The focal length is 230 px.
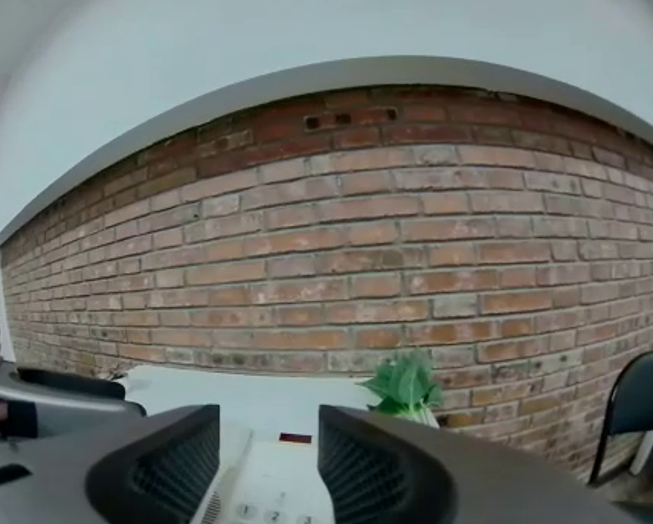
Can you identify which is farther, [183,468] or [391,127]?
[391,127]

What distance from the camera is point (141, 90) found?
415 mm

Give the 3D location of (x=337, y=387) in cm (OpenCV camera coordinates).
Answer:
(3.5, 27.1, 46.7)

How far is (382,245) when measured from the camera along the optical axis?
0.520 m

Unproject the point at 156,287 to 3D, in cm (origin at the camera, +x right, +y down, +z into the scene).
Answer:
(-48.2, 6.5, 54.0)

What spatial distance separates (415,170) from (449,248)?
0.186m

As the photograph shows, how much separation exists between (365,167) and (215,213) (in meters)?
0.376

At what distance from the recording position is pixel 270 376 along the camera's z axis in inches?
20.22

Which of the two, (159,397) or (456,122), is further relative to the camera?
(456,122)

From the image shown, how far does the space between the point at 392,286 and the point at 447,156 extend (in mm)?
328

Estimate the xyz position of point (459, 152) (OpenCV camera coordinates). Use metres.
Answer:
(0.322, -0.259, 0.520)

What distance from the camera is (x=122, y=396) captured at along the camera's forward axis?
0.418 ft

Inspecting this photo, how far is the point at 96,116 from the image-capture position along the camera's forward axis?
42.2 centimetres

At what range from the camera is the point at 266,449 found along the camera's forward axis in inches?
7.72

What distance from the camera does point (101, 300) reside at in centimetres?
55.1

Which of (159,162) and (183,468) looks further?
(159,162)

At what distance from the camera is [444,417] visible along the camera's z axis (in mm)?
495

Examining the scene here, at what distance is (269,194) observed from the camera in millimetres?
533

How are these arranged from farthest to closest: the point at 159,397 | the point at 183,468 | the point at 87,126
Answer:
the point at 87,126, the point at 159,397, the point at 183,468

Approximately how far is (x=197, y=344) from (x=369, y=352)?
1.467 feet

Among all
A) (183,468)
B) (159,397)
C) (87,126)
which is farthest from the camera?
(87,126)

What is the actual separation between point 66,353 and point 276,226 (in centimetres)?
112.3

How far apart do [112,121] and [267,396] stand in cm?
82.9
